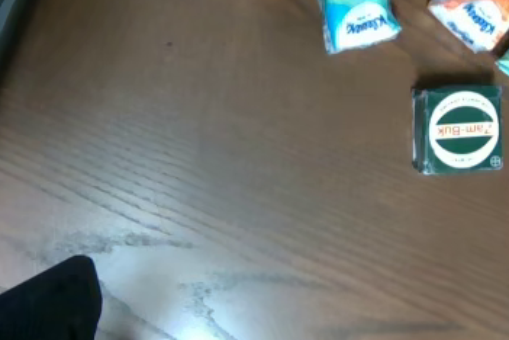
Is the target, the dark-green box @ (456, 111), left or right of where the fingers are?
right

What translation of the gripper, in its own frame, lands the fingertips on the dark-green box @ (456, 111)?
right: 0.096 m, down: 0.073 m and forward: 0.237 m

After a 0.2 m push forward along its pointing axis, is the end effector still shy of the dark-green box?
yes

